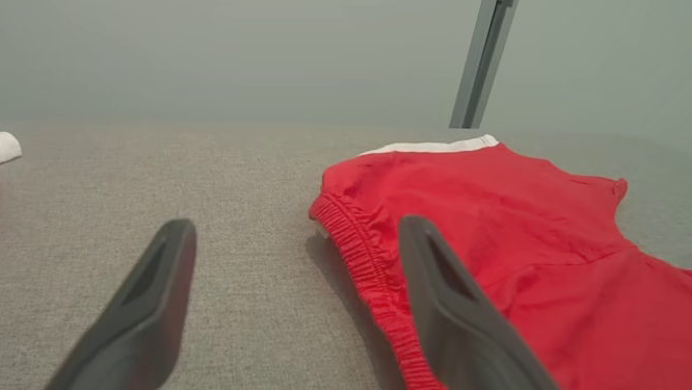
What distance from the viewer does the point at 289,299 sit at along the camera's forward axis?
28.9cm

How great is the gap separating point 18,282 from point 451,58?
77.9cm

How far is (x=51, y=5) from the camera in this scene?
67.4 cm

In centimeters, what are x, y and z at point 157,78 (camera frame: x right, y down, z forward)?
(-28.9, -17.9, 76.8)

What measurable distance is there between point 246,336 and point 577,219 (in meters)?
0.272

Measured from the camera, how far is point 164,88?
779 mm

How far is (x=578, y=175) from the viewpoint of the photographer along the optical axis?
51.9 centimetres

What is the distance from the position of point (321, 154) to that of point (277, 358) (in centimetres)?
24.2

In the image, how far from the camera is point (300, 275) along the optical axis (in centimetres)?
30.7

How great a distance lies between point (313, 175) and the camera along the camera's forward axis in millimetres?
423

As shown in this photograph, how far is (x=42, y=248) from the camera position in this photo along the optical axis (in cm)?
28.8

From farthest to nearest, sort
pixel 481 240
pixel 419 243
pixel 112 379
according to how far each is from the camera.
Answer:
pixel 481 240 > pixel 419 243 > pixel 112 379

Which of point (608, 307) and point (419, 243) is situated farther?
point (608, 307)

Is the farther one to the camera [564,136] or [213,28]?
[213,28]

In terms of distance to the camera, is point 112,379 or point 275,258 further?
point 275,258

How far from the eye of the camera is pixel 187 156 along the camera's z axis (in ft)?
1.392

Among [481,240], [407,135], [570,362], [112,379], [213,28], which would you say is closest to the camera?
[112,379]

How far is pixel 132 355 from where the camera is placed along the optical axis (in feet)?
0.232

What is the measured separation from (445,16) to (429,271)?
0.835 m

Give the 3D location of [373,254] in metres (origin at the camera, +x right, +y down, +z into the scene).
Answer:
(0.015, 0.033, 0.282)

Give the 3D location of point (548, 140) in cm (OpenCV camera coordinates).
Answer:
(23.3, -6.2, 60.9)

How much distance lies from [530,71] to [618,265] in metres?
0.685

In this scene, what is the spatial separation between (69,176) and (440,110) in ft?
2.291
